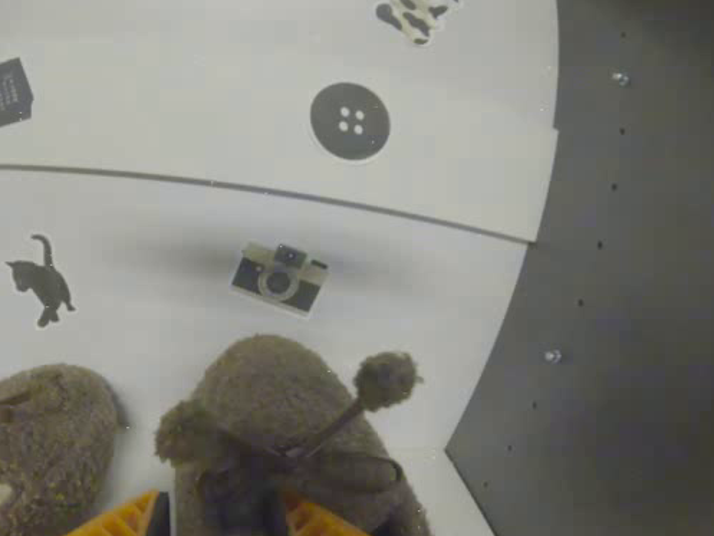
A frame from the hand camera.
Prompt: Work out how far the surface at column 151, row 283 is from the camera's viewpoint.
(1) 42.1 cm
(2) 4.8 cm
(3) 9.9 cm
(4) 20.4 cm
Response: 4

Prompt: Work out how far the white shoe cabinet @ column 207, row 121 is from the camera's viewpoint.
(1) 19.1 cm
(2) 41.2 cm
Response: 1

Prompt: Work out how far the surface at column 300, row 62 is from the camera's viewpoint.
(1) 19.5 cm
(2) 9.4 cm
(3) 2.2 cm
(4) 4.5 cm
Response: 1

